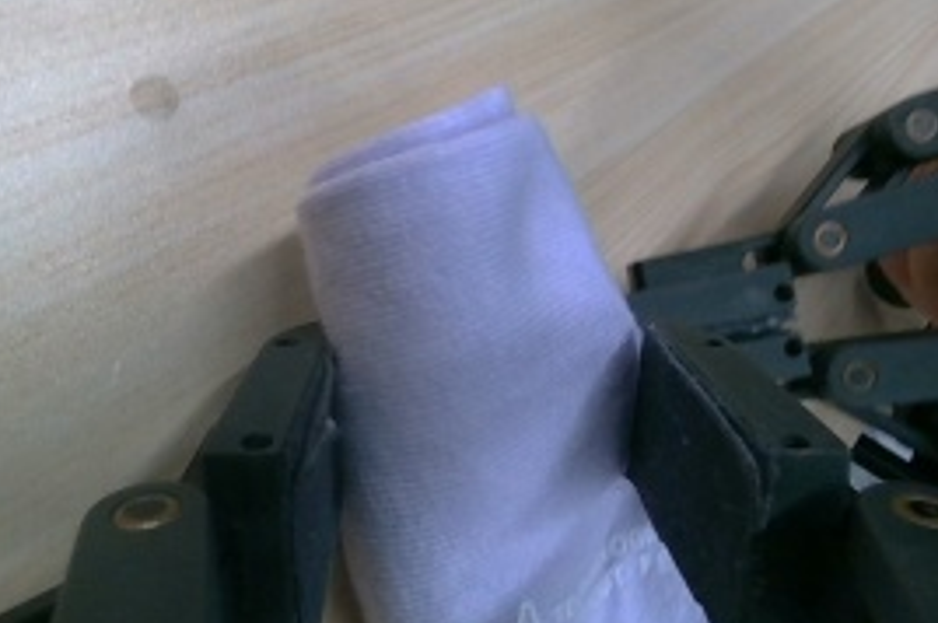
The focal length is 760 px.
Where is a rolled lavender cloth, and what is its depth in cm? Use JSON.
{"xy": [467, 348], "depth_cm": 8.5}
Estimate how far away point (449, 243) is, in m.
0.08
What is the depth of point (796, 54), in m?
0.21
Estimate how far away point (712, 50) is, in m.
0.18
